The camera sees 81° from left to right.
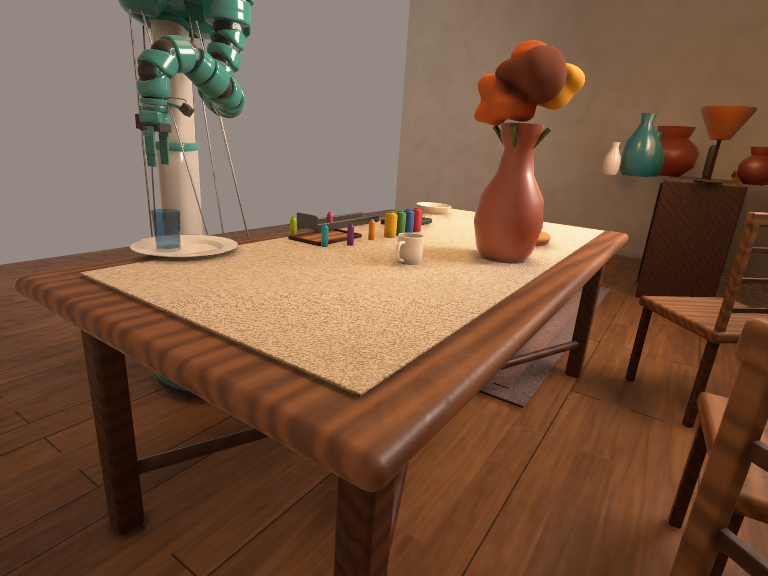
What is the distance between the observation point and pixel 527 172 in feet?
4.316

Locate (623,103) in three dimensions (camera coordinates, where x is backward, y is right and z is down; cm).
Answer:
(-496.8, 263.4, -202.9)

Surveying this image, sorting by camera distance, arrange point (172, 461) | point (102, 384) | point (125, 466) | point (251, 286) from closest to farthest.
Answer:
point (251, 286)
point (102, 384)
point (125, 466)
point (172, 461)

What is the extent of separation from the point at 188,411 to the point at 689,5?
570.4 centimetres

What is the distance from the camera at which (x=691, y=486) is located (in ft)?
4.398

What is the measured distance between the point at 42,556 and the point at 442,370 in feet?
3.990

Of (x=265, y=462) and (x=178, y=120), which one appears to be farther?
(x=178, y=120)

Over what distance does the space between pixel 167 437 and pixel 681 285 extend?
3666 mm

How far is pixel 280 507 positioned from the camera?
1.371 m

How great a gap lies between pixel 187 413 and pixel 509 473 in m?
1.248

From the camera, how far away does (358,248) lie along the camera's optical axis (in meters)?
1.436

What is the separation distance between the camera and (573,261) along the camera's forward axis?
4.900 feet

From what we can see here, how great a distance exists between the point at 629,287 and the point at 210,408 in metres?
3.633

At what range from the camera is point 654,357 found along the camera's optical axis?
2601mm

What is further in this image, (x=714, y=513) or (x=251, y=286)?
(x=251, y=286)

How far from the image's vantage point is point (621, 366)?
246.0cm

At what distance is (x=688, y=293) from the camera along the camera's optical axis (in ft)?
11.483

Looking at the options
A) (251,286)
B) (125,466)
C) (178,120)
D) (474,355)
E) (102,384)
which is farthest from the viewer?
(178,120)

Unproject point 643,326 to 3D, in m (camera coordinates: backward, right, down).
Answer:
(-2.199, 1.263, 0.187)

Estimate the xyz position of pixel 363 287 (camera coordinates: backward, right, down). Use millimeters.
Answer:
(-1054, -48, -1)

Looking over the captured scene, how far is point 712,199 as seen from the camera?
3.290 meters

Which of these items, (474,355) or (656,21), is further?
(656,21)

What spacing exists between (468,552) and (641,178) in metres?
4.991
